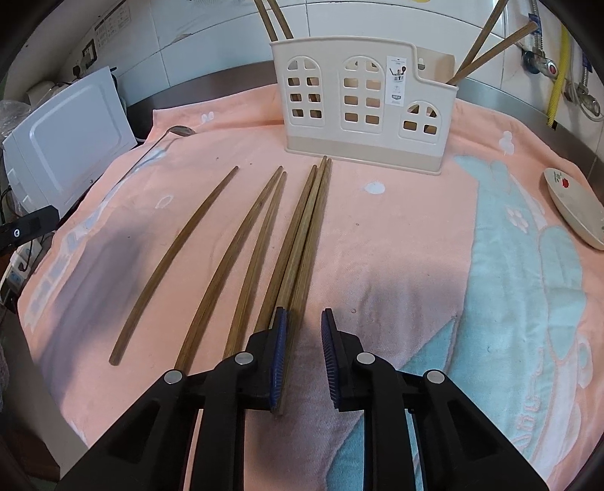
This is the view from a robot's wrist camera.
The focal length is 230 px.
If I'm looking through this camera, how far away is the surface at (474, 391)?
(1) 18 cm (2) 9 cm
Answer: 2
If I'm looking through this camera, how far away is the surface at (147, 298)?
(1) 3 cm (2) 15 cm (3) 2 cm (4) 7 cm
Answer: 2
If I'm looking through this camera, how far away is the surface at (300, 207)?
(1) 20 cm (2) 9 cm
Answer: 1
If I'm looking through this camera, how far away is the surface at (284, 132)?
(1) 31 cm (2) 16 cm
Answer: 1
